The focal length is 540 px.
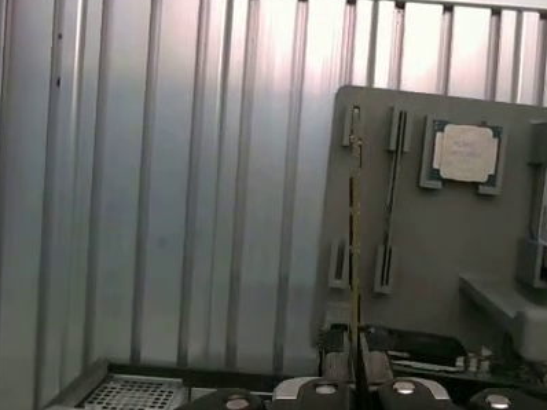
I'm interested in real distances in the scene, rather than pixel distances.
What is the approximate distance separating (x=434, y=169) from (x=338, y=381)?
0.332 meters

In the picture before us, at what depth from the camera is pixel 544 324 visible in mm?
296

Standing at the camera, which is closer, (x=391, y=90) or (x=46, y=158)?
(x=391, y=90)

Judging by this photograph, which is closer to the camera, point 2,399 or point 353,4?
point 353,4

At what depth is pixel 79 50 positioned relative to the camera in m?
0.456

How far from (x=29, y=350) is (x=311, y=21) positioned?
0.359m

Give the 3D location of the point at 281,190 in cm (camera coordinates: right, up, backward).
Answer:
(0.7, 1.2, -44.6)

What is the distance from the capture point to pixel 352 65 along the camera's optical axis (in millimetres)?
435

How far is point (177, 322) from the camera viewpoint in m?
0.463

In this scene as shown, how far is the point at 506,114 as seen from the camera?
419mm

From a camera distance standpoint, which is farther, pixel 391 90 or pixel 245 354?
pixel 245 354

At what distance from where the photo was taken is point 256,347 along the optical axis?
456 mm

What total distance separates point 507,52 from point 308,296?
0.259 meters

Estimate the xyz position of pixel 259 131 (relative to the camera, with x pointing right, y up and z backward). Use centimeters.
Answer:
(-1.1, 6.1, -44.5)

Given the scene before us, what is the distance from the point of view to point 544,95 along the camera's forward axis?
421 mm

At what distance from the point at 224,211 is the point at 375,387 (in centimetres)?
34.6

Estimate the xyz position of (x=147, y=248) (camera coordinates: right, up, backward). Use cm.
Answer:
(-10.3, -3.5, -46.1)

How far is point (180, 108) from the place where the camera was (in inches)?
17.71

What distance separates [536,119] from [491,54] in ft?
0.213

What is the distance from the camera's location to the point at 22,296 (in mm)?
473

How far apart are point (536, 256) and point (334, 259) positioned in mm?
153
